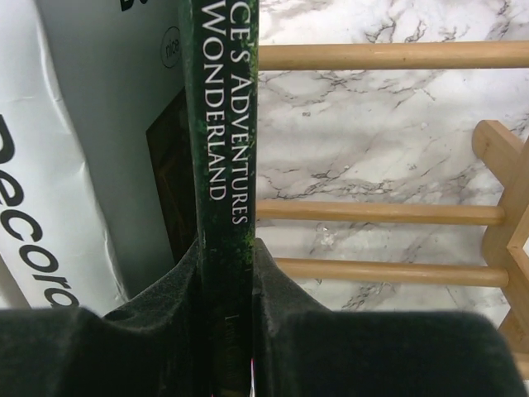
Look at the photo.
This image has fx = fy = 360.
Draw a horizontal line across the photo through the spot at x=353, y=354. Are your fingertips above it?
yes
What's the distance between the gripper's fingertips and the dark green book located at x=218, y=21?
9.7 centimeters
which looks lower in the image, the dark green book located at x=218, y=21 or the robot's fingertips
the robot's fingertips
